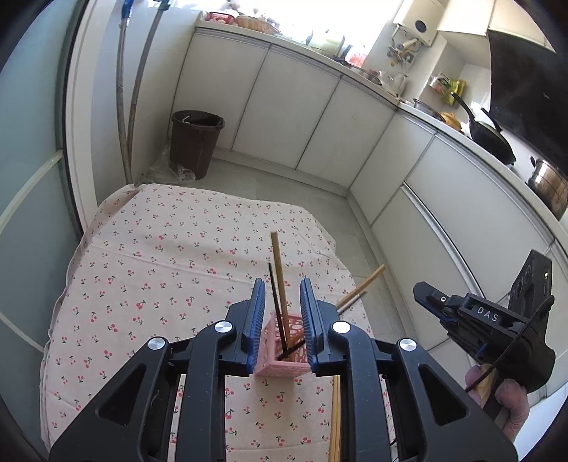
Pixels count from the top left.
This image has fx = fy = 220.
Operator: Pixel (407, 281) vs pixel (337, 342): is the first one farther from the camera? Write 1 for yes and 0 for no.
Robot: 1
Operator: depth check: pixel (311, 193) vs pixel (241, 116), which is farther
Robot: Pixel (311, 193)
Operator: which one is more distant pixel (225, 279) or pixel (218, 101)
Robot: Pixel (218, 101)
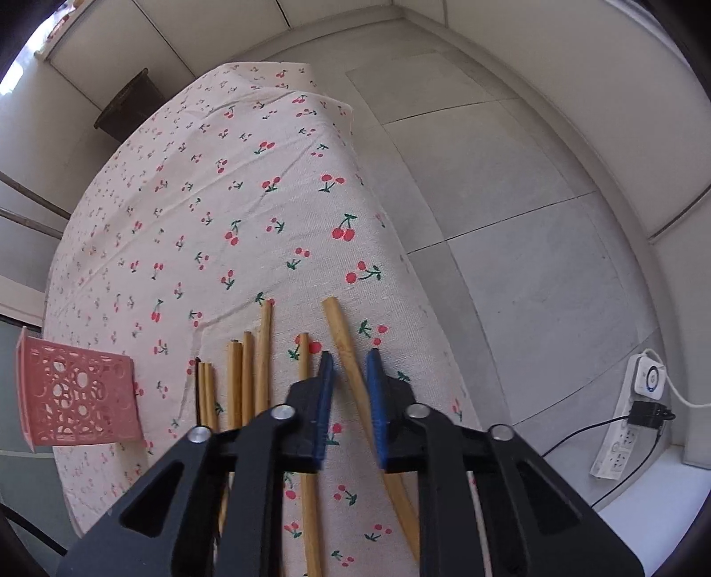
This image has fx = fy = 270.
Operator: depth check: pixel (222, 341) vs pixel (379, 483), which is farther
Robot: Pixel (222, 341)
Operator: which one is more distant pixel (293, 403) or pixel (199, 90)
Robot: Pixel (199, 90)
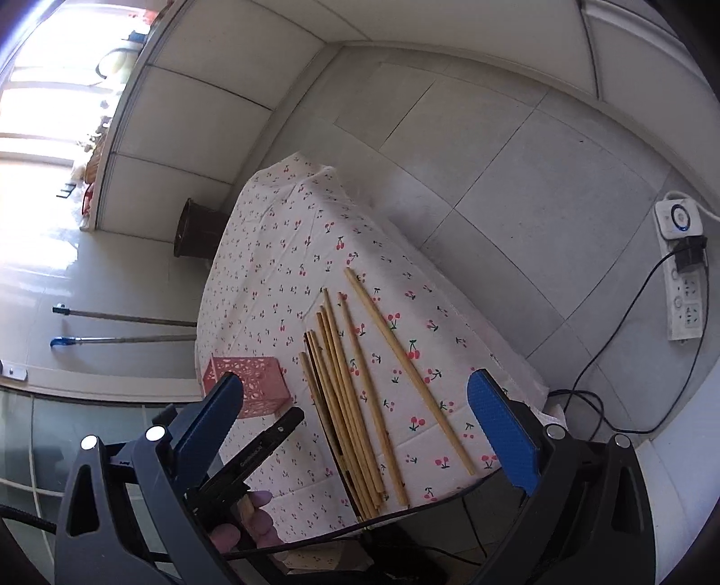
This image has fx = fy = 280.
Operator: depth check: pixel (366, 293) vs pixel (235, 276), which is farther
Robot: Pixel (235, 276)
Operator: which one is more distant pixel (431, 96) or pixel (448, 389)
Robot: Pixel (431, 96)
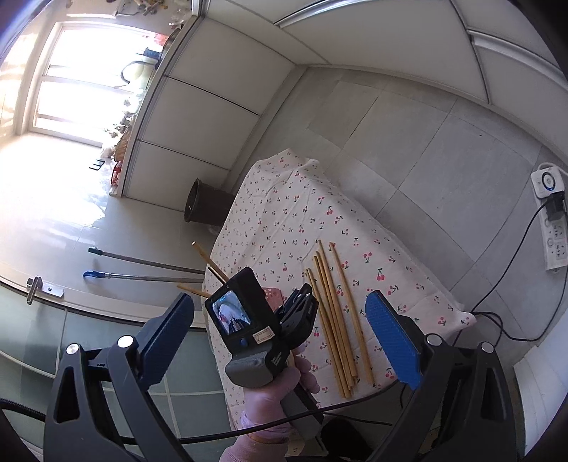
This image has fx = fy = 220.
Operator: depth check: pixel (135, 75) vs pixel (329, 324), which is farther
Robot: Pixel (135, 75)
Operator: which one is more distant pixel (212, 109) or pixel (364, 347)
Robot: Pixel (212, 109)
